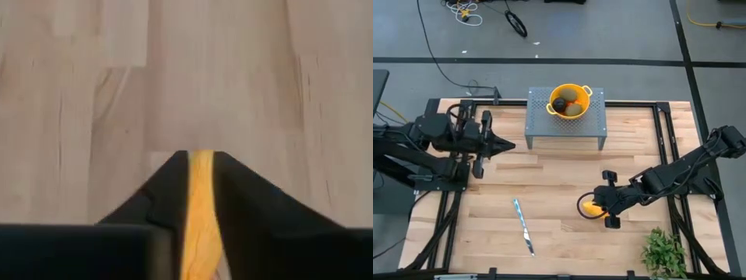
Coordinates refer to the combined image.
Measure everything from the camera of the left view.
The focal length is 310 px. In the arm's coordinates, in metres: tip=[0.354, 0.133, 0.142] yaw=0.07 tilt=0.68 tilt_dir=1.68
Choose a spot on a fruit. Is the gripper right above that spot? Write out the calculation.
Fruit: pixel (201, 213)
Spot straight below the gripper: (196, 185)
Offset right in the picture ≈ 0.003 m
Offset up in the picture ≈ -0.017 m
Picture right, in the arm's axes = (cos(yaw), sin(yaw)) = (cos(0.07), sin(0.07)) = (0.998, 0.070)
Picture up, in the arm's axes = (-sin(yaw), cos(yaw)) = (-0.070, 0.998)
Move = offset right · picture right + offset up · picture up = 0.003 · (0.998, 0.070) + (-0.017) · (-0.070, 0.998) = (0.004, -0.017) m
New position = tip + move = (0.354, 0.133) + (0.004, -0.017) = (0.358, 0.116) m
Distance to move = √(0.004² + (-0.017)²) = 0.017 m
Lined up (within 0.02 m)? 0.017 < 0.02, so yes
